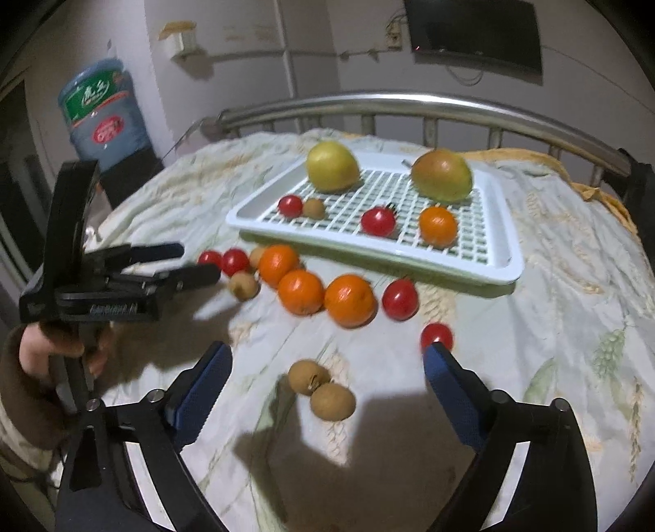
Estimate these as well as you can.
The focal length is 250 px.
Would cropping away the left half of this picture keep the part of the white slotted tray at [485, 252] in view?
Yes.
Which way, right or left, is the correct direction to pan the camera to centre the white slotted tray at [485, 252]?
Right.
